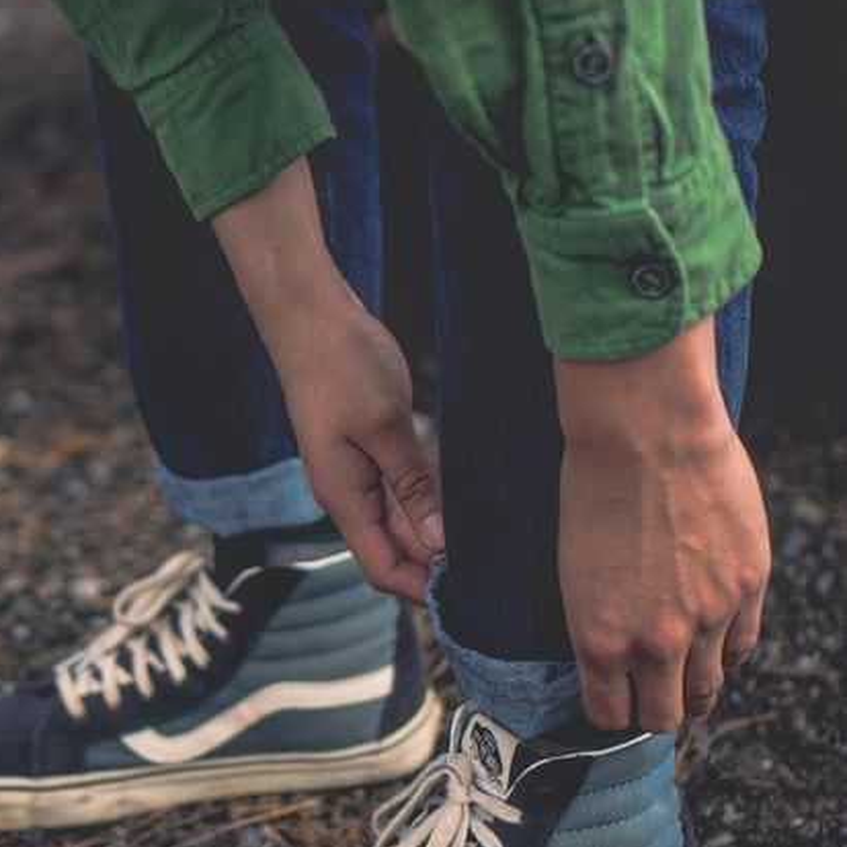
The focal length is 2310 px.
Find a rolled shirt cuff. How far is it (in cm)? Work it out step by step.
Location: (642, 263)
Opposite edges: (540, 316), (745, 210)
Size in the image = sqrt((745 - 540)**2 + (316 - 210)**2) = 231 px
True size ~ 8.5 cm
Depth = focal length * true size / size in the image = 2310 * 8.5 / 231 = 85.0 cm
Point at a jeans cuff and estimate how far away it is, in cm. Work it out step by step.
Location: (507, 679)
Opposite edges: (427, 603), (569, 720)
Size in the image = sqrt((569 - 427)**2 + (720 - 603)**2) = 184 px
True size ~ 8.2 cm
Depth = focal length * true size / size in the image = 2310 * 8.2 / 184 = 102.9 cm
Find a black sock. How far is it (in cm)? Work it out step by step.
Location: (267, 544)
Opposite edges: (214, 560), (335, 528)
Size in the image = sqrt((335 - 214)**2 + (560 - 528)**2) = 125 px
True size ~ 6.8 cm
Depth = focal length * true size / size in the image = 2310 * 6.8 / 125 = 125.7 cm
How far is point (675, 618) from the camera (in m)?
0.91
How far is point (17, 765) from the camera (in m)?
1.31
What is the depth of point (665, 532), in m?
0.89
